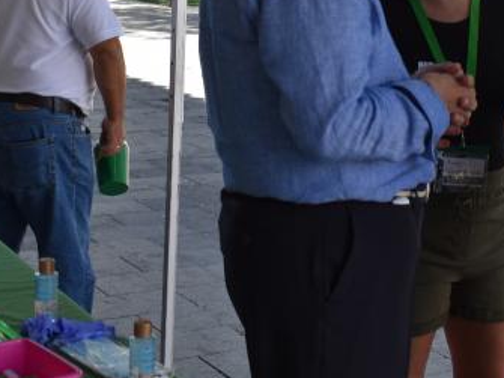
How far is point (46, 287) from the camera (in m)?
2.533
